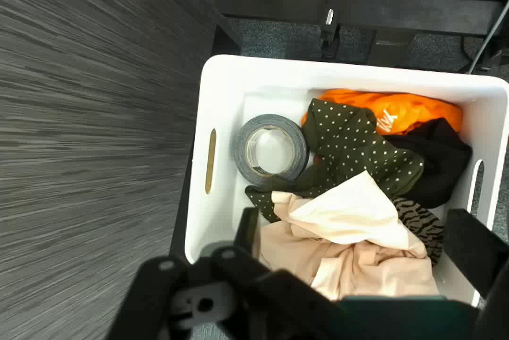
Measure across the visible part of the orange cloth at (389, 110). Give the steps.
Actual span ≈ 5.8 cm
Opposite edges: (388, 134), (391, 94)
Span in the image = √((391 - 388)² + (134 - 94)²) = 40 px
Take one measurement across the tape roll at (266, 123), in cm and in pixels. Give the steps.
Actual span ≈ 11.9 cm
Opposite edges: (234, 155), (305, 142)
Span in the image = √((305 - 234)² + (155 - 142)²) = 72 px
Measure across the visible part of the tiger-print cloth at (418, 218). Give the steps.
Actual span ≈ 9.6 cm
Opposite edges: (405, 199), (442, 250)
Span in the image = √((442 - 405)² + (250 - 199)²) = 63 px
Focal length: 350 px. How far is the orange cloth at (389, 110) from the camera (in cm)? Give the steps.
Depth = focal length × actual span / span in the image = 350 × 5.8 / 40 = 50.8 cm
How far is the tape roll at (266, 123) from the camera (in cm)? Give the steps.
Depth = focal length × actual span / span in the image = 350 × 11.9 / 72 = 57.8 cm
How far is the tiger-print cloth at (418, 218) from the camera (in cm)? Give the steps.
Depth = focal length × actual span / span in the image = 350 × 9.6 / 63 = 53.3 cm
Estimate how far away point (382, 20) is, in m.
0.476
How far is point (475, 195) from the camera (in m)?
0.491
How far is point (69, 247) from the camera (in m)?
0.642
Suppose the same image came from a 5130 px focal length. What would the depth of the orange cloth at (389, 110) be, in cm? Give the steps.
Depth = focal length × actual span / span in the image = 5130 × 5.8 / 40 = 743.9 cm
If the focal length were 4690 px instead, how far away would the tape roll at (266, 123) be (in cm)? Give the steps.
Depth = focal length × actual span / span in the image = 4690 × 11.9 / 72 = 775.2 cm
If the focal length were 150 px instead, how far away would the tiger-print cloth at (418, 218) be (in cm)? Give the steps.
Depth = focal length × actual span / span in the image = 150 × 9.6 / 63 = 22.9 cm
